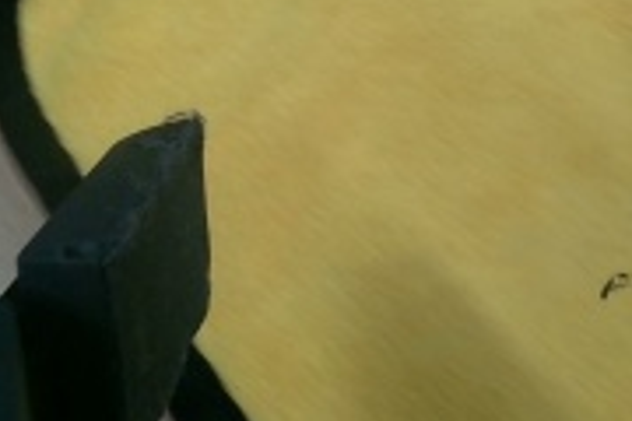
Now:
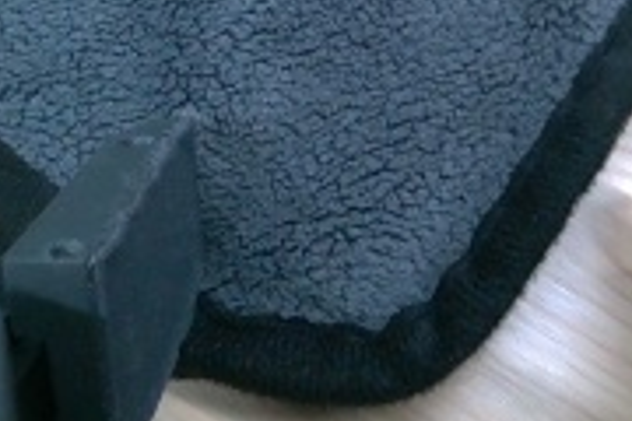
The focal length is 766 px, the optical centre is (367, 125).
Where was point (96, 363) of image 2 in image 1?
on the gripper
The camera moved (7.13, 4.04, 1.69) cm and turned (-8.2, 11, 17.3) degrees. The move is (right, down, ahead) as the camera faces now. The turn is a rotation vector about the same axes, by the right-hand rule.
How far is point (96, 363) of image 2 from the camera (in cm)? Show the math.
Same point in image 1: it moves with the camera, so can't triangulate
Depth by eye ~ 6.4 cm
